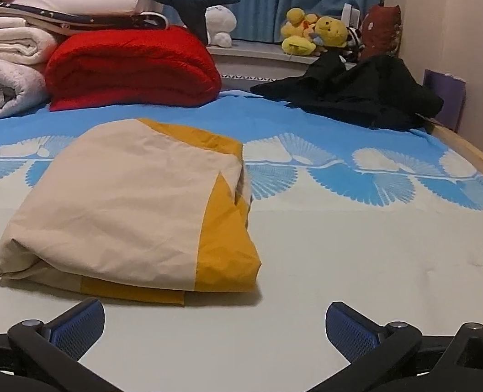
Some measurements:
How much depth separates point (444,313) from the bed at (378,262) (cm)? 9.2 cm
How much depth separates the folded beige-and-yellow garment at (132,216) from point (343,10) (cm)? 146.7 cm
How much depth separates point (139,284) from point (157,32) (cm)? 68.2 cm
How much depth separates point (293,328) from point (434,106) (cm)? 73.6 cm
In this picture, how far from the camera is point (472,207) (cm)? 68.1 cm
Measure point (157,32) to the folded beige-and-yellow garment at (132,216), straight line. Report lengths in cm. 87.2 cm
